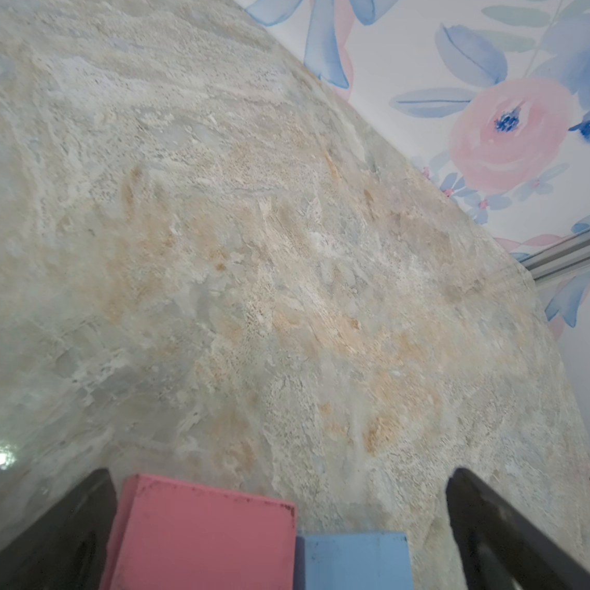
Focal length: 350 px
The light blue block at pixel (337, 560) left of the gripper? (Y/N) -> N.
The pink block at pixel (192, 534) left of the gripper? (Y/N) -> Y.
How much does the wrist need to advance for the fingertips to be even with the light blue block at pixel (337, 560)? Answer in inches. Tell me briefly. -> 0.5 inches ahead.
